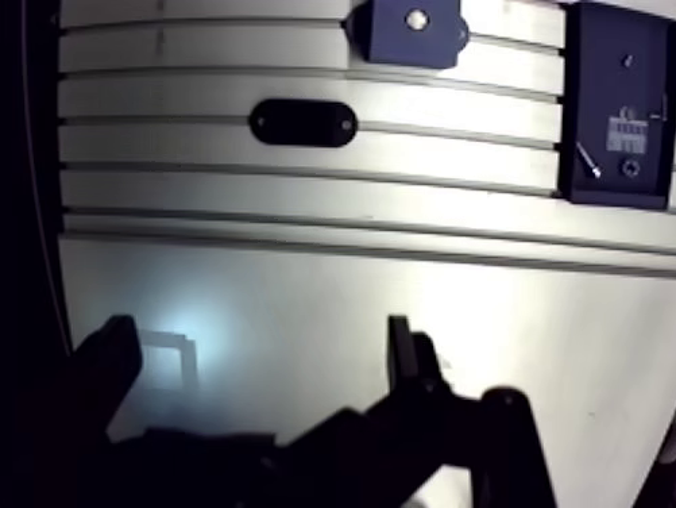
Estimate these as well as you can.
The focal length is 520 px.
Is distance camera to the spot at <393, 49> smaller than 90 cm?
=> yes
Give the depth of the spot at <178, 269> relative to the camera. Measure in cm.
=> Its depth is about 53.2 cm.
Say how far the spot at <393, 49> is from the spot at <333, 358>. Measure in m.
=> It's about 0.329 m.
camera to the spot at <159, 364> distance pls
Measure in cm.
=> 56.7 cm from the camera.
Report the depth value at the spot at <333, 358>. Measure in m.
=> 0.563 m or so.
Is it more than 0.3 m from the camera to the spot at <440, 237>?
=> yes
